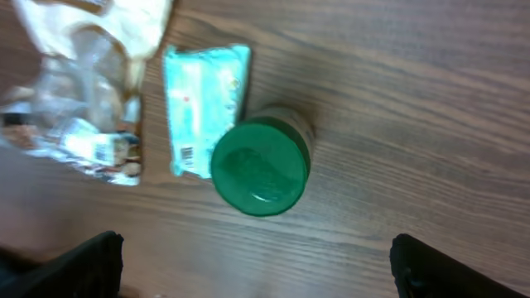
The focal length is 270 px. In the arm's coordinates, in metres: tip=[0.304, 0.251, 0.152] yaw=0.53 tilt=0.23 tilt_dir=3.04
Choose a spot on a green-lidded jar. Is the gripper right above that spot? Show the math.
Green-lidded jar: pixel (260, 168)
Where the gripper would land: (286, 169)
Offset right in the image ≈ -0.017 m
Offset up in the image ≈ -0.001 m
Image right, in the arm's axes = (cos(yaw), sin(yaw)) = (cos(0.53), sin(0.53)) = (0.863, 0.506)
Image up, in the arm's axes = (-sin(yaw), cos(yaw)) = (-0.506, 0.863)
Move = offset right * image right + offset up * image up = -0.017 * (0.863, 0.506) + (-0.001) * (-0.506, 0.863) = (-0.014, -0.009) m
Target = tip + move = (0.304, 0.251) + (-0.014, -0.009) = (0.290, 0.242) m
Length of the move = sqrt((-0.014)^2 + (-0.009)^2) = 0.017 m
Lined up (within 0.02 m)? 0.017 < 0.02, so yes
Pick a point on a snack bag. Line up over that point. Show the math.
Snack bag: pixel (74, 124)
Where the gripper would land: (286, 169)
Offset right in the image ≈ -0.214 m
Offset up in the image ≈ 0.007 m
Image right, in the arm's axes = (cos(yaw), sin(yaw)) = (cos(0.53), sin(0.53)) = (0.863, 0.506)
Image up, in the arm's axes = (-sin(yaw), cos(yaw)) = (-0.506, 0.863)
Move = offset right * image right + offset up * image up = -0.214 * (0.863, 0.506) + 0.007 * (-0.506, 0.863) = (-0.188, -0.102) m
Target = tip + move = (0.304, 0.251) + (-0.188, -0.102) = (0.116, 0.149) m
Length of the move = sqrt((-0.188)^2 + (-0.102)^2) = 0.214 m
Lined up before moving (within 0.02 m)? 0.214 >= 0.02, so no
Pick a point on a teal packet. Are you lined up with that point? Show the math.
Teal packet: pixel (203, 108)
Where the gripper would land: (286, 169)
Offset right in the image ≈ -0.081 m
Offset up in the image ≈ 0.026 m
Image right, in the arm's axes = (cos(yaw), sin(yaw)) = (cos(0.53), sin(0.53)) = (0.863, 0.506)
Image up, in the arm's axes = (-sin(yaw), cos(yaw)) = (-0.506, 0.863)
Move = offset right * image right + offset up * image up = -0.081 * (0.863, 0.506) + 0.026 * (-0.506, 0.863) = (-0.083, -0.019) m
Target = tip + move = (0.304, 0.251) + (-0.083, -0.019) = (0.221, 0.232) m
Length of the move = sqrt((-0.083)^2 + (-0.019)^2) = 0.085 m
Lined up (within 0.02 m)? 0.085 >= 0.02, so no
